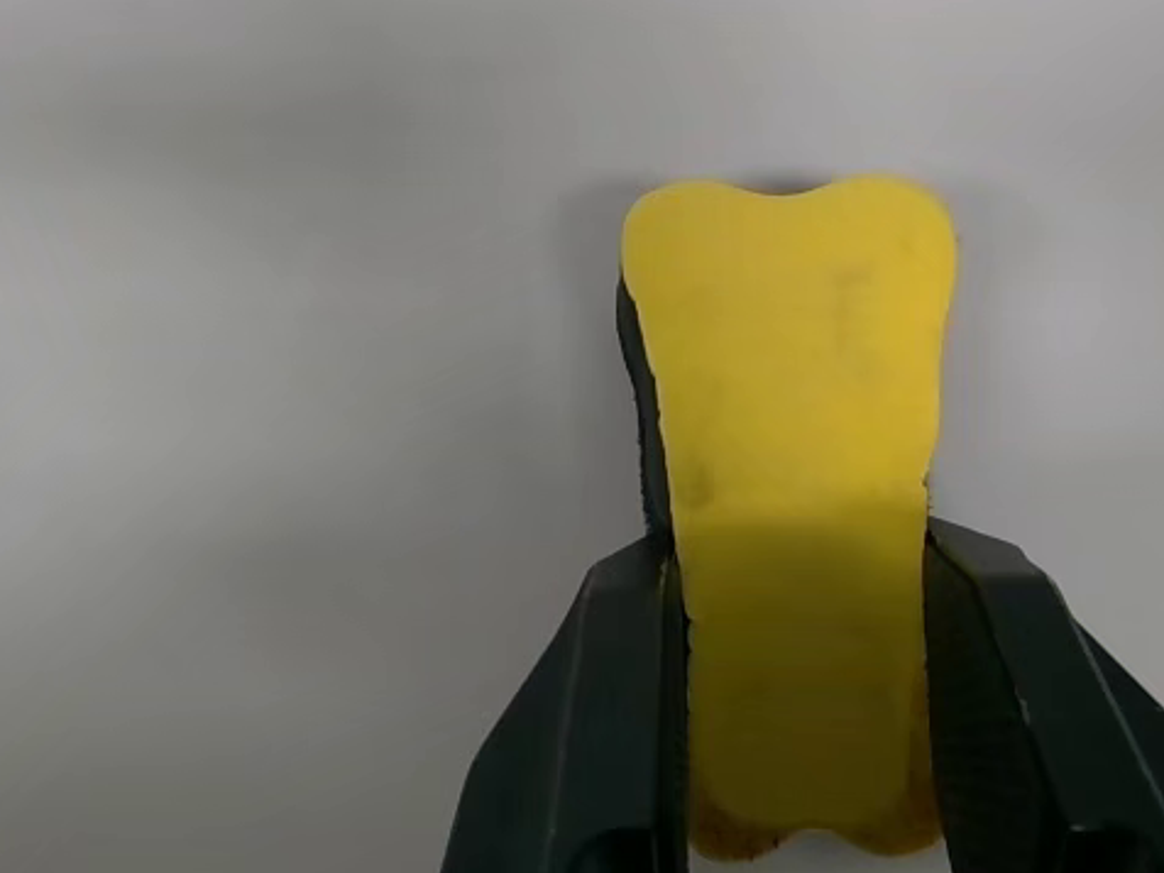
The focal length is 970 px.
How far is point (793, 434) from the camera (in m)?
0.088
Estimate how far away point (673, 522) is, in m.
0.088
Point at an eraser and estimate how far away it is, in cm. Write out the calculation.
Location: (793, 504)
Opposite edges: (787, 191), (787, 837)
Apparent span = 837 - 191 = 646 px
Real span ≈ 6.0 cm
Depth = focal length × real span / apparent span = 970 × 6.0 / 646 = 9.0 cm
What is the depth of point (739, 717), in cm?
8.8
